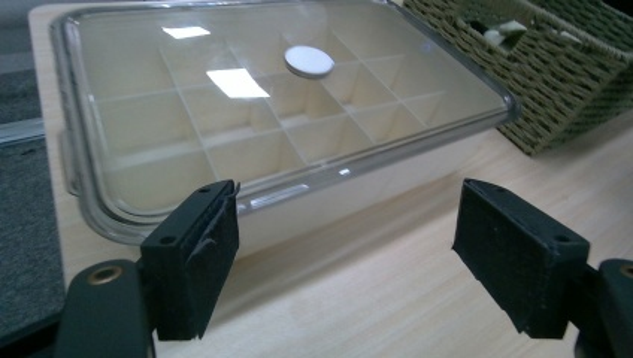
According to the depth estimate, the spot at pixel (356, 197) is 23.2 cm from the camera.
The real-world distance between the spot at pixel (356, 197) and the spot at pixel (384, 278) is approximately 6.1 cm.
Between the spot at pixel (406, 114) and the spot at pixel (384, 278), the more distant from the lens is the spot at pixel (406, 114).
